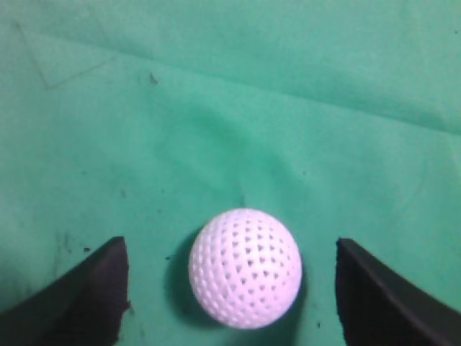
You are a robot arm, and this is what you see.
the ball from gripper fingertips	1.3 cm
